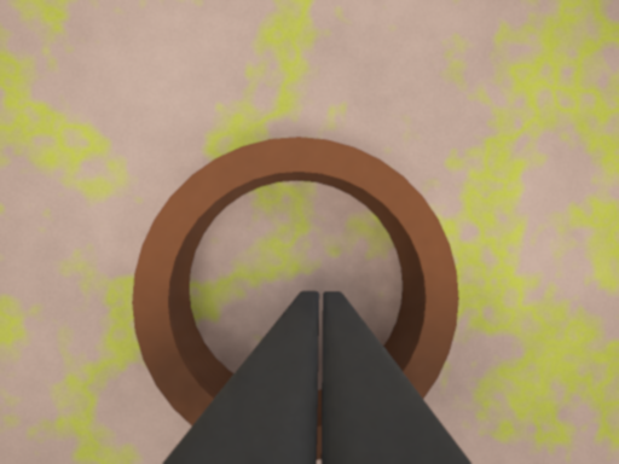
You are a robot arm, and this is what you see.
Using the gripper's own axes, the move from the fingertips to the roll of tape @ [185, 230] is four centimetres to the left, two centimetres up and one centimetre forward.
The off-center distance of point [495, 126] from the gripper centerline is six centimetres to the right.
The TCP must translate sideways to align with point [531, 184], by eight centimetres to the right.
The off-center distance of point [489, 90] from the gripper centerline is six centimetres to the right.
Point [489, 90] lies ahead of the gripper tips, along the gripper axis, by six centimetres.
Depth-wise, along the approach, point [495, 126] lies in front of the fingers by six centimetres.
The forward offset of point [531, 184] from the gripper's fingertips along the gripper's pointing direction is five centimetres.
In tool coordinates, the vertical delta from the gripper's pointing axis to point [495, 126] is four centimetres up.
